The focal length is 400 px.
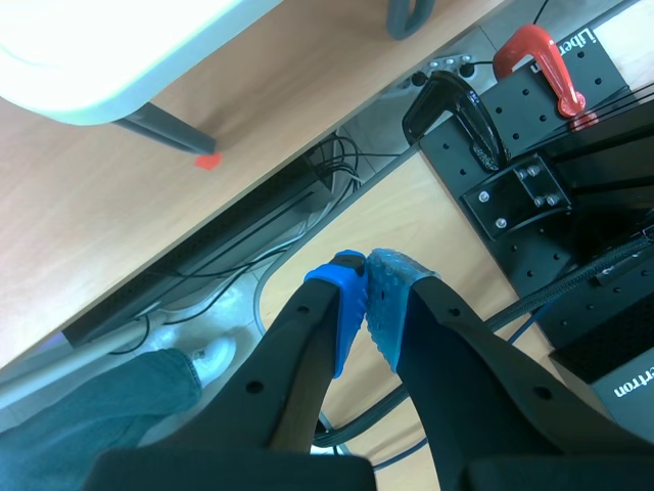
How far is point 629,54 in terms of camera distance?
0.375m

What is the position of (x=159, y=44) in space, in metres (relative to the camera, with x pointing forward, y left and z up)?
(0.205, 0.088, 0.108)

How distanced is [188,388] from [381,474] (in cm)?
75.2

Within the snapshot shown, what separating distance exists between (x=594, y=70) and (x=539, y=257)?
182 millimetres

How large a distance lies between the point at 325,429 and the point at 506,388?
0.406 meters

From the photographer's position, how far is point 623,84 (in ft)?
1.218

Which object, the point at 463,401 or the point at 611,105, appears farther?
the point at 611,105

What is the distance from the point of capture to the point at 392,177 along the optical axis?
402mm

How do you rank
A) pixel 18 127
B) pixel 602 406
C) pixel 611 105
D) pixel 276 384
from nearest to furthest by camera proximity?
pixel 276 384
pixel 602 406
pixel 611 105
pixel 18 127

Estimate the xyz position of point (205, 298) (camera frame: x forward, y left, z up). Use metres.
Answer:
(1.204, 0.373, -0.132)

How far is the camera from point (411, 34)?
0.397 metres

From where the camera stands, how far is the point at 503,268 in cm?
39.7

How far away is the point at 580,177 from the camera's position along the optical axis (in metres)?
0.297

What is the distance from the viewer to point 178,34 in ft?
0.670

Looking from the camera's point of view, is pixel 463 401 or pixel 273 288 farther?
pixel 273 288

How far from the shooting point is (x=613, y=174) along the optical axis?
26.1 cm

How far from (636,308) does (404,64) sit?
1.076 feet

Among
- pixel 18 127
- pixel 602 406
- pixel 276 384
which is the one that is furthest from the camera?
pixel 18 127

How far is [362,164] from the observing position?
106.3 centimetres

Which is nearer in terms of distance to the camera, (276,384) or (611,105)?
(276,384)

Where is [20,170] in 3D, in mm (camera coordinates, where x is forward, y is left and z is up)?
(440, 343, 93)

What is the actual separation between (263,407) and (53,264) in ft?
1.604

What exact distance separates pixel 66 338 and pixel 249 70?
0.512 meters
